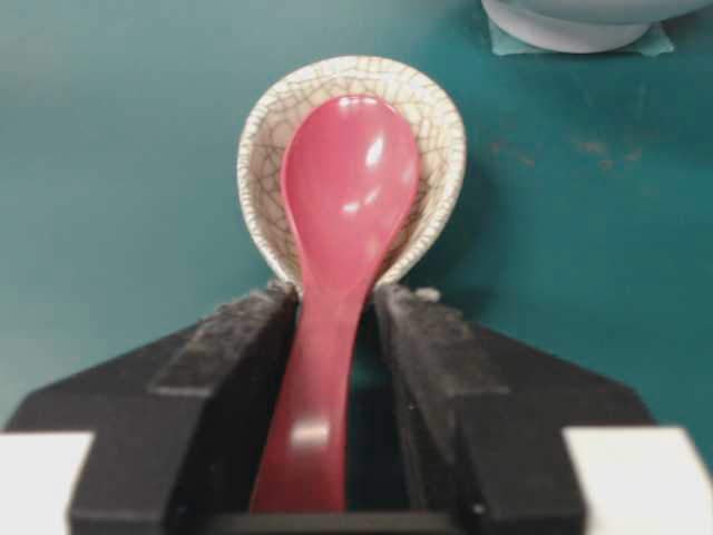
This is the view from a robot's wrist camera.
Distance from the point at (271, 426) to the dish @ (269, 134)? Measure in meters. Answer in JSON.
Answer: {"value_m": 0.10}
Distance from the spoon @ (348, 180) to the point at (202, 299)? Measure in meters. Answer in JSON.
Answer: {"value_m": 0.05}
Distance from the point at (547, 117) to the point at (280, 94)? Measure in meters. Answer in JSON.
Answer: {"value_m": 0.09}
